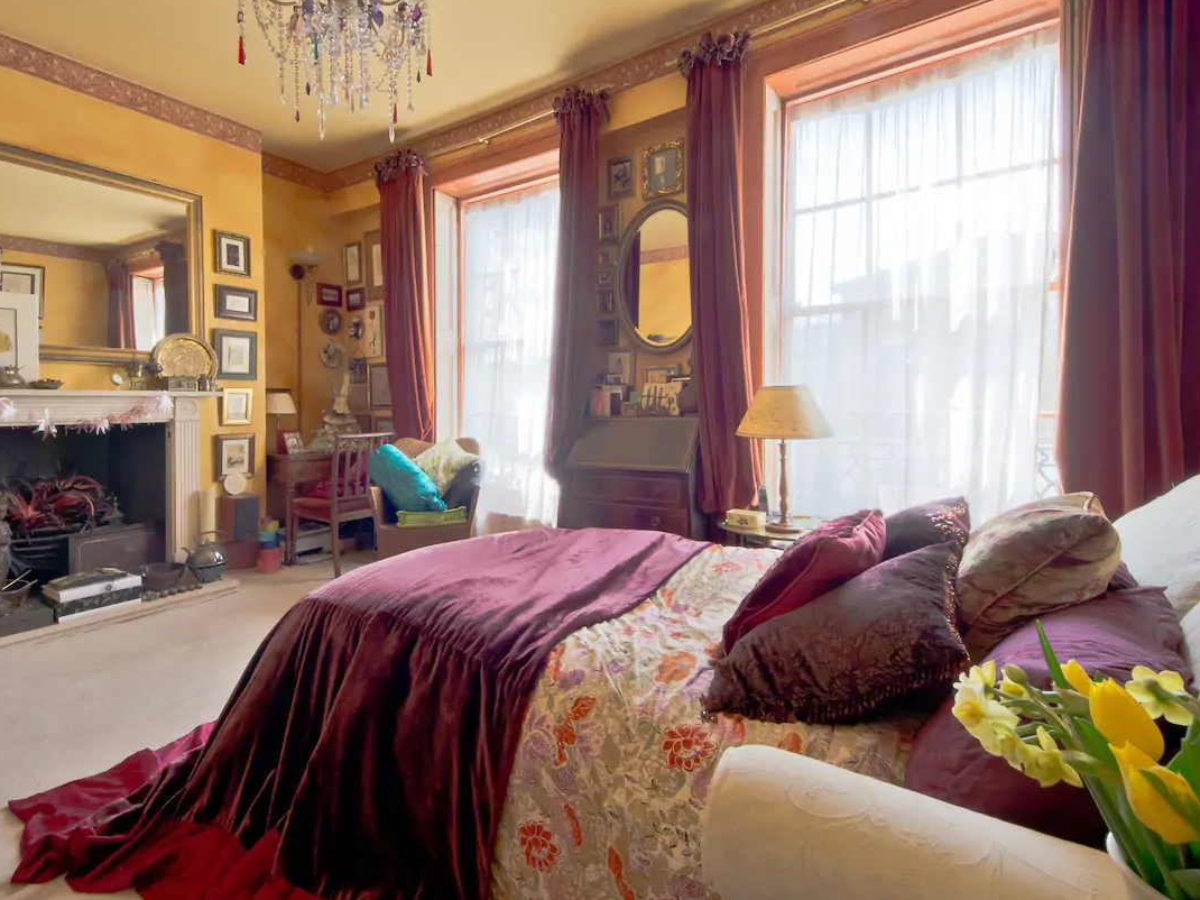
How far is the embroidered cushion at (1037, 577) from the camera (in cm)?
109.5
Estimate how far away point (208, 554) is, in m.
3.902
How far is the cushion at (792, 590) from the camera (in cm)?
121.8
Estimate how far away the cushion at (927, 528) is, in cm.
139.5
